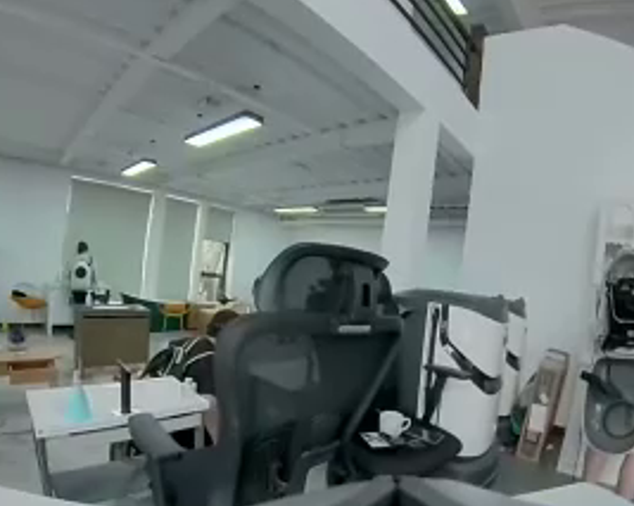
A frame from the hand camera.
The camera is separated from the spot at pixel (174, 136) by 14 ft.
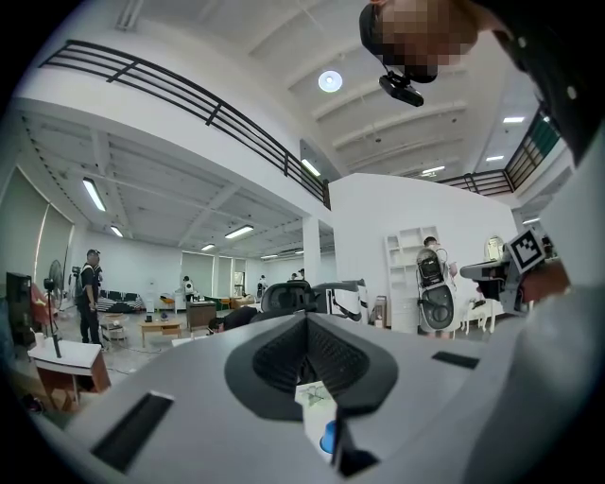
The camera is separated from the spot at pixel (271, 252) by 17 ft.
